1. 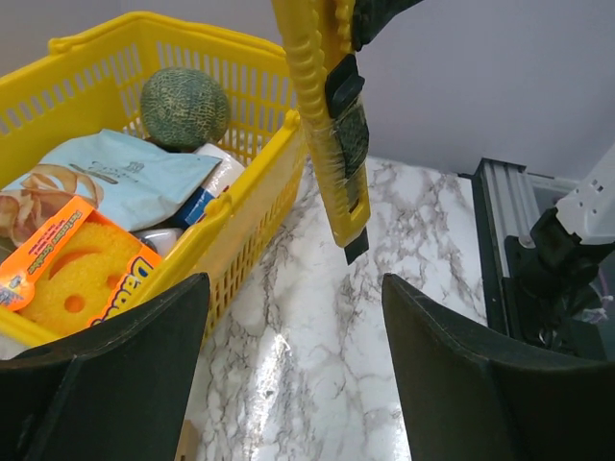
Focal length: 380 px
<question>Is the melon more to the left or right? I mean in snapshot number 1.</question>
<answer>left</answer>
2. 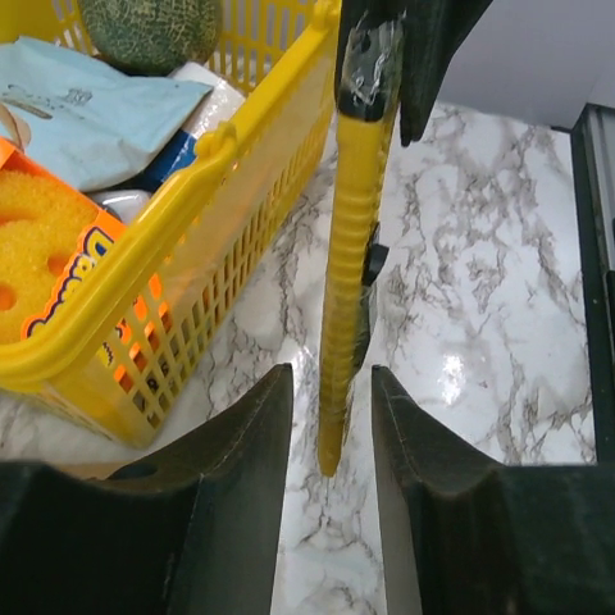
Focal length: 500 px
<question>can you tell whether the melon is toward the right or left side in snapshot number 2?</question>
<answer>left</answer>
